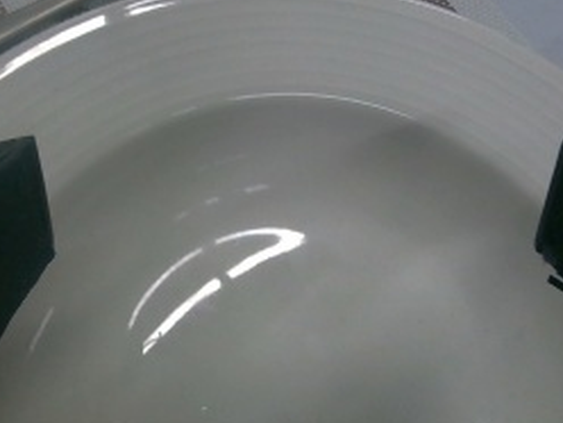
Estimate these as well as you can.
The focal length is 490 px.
The distance from the camera to point [471, 221] comes out to 13.6 cm.
The estimated distance from point [216, 374] to point [471, 221] is 7.9 cm.
From the lens, point [216, 374] is about 12.2 cm away.
The camera sees point [203, 271] at a depth of 12.9 cm.
